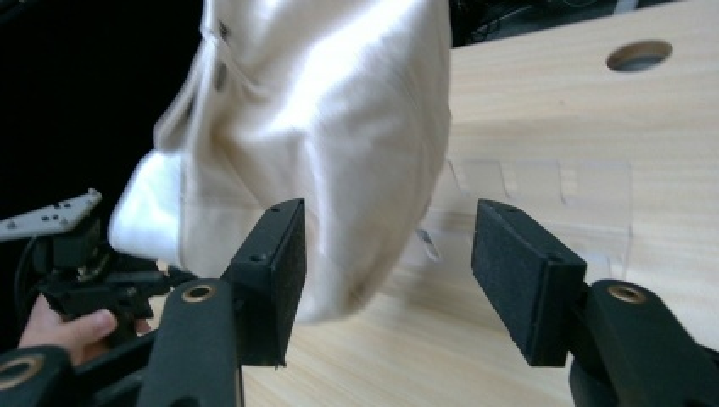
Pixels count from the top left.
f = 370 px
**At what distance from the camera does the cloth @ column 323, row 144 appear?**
16.0 centimeters

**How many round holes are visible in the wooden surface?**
One hole

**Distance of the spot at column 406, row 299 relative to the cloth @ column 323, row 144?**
18.6 centimeters

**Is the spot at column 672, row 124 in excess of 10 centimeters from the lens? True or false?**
True

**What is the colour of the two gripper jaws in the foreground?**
The two gripper jaws are black.

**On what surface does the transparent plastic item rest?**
The transparent plastic item rests on the light wooden tabletop.

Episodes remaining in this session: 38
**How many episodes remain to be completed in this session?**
38 episodes

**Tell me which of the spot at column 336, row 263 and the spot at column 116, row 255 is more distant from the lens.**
The spot at column 116, row 255

